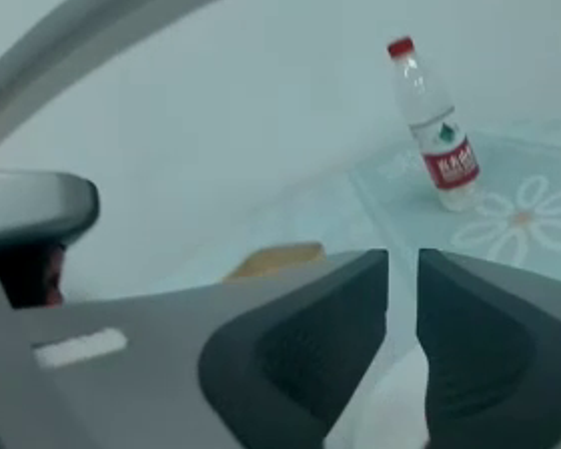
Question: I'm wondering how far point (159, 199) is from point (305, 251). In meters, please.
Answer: Just about 0.741 meters.

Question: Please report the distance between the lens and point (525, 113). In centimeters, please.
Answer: The camera is 69.8 centimeters from point (525, 113).

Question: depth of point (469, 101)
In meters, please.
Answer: Roughly 0.724 meters from the viewpoint.

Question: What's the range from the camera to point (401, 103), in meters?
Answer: That's 0.310 meters.

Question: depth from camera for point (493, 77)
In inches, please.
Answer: 26.7 inches from the camera.

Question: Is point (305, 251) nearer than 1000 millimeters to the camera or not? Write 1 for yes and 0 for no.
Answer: 1

